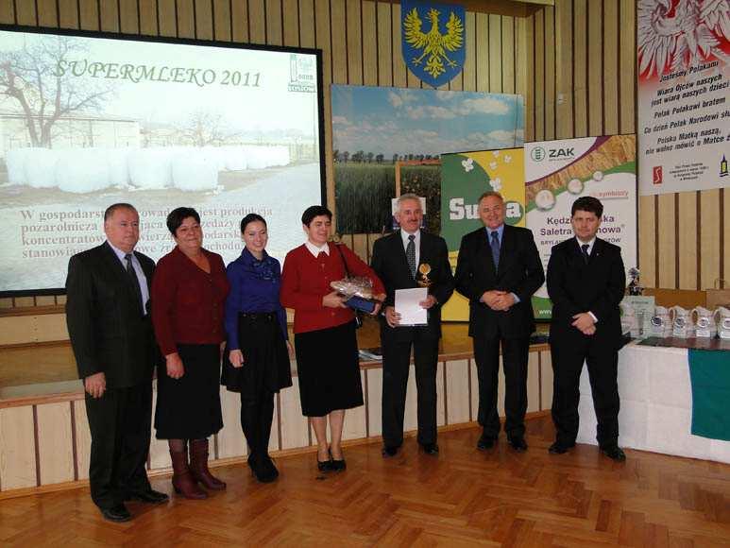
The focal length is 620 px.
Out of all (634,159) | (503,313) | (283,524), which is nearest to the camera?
(283,524)

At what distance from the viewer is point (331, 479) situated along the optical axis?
3.49 m

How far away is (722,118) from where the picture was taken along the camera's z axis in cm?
535

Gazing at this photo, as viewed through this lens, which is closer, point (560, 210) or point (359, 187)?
point (560, 210)

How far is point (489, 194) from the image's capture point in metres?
3.75

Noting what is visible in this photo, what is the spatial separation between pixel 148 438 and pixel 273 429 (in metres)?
0.92

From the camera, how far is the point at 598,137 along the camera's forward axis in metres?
5.99

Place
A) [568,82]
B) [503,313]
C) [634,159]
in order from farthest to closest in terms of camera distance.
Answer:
[568,82], [634,159], [503,313]

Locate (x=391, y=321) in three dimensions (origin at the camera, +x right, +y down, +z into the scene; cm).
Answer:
(16, 28, 366)

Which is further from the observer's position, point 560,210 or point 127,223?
point 560,210

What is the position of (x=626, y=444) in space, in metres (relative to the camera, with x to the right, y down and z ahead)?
(1.63, 1.07, 3.87)

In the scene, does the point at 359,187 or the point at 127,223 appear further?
the point at 359,187

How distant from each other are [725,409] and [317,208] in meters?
2.54

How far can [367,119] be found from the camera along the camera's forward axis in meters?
8.04

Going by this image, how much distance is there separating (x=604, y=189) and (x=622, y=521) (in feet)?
12.7

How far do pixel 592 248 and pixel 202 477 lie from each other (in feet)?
8.46

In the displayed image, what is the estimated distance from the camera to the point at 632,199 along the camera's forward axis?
5832mm

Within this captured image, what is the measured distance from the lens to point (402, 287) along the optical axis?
374cm

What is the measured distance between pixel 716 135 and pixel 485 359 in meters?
3.31

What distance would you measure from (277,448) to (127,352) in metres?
1.39

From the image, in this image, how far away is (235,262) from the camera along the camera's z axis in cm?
332

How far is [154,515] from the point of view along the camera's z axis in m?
3.06

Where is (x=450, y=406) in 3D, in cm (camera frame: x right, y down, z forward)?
(61, 94, 441)
